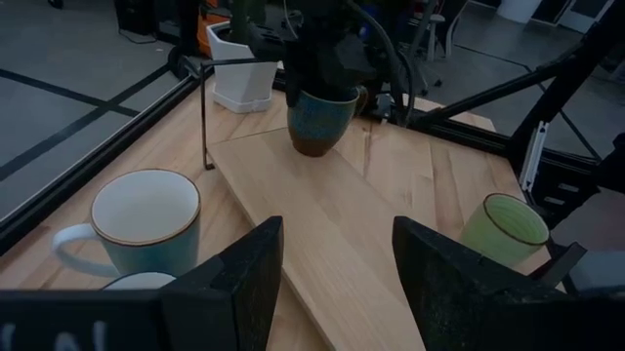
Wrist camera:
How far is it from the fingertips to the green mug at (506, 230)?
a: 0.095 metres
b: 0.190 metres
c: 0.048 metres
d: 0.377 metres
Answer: d: 0.377 metres
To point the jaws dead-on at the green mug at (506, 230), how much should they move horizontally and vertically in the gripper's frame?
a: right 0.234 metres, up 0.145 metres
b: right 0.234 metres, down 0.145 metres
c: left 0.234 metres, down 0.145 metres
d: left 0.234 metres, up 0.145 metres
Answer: b: right 0.234 metres, down 0.145 metres
